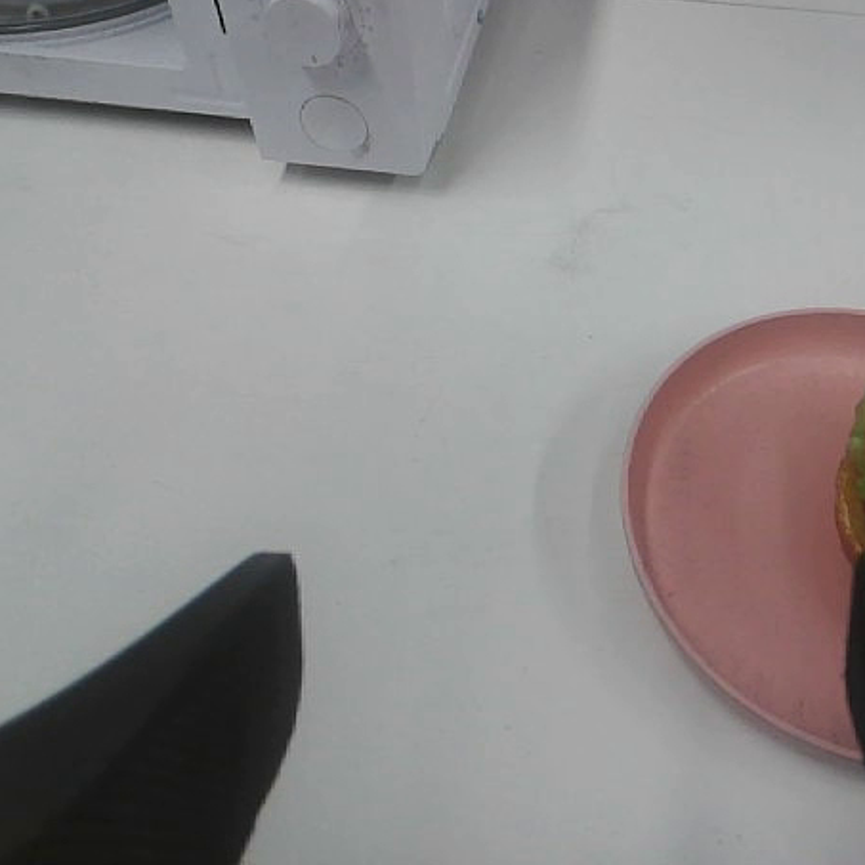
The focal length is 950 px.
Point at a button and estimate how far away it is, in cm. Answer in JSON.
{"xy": [333, 121], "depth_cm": 50.0}
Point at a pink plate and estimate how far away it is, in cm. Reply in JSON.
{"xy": [739, 436], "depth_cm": 42.1}
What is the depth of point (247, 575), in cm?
10.7
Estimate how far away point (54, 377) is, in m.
0.44
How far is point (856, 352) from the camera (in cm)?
44.6
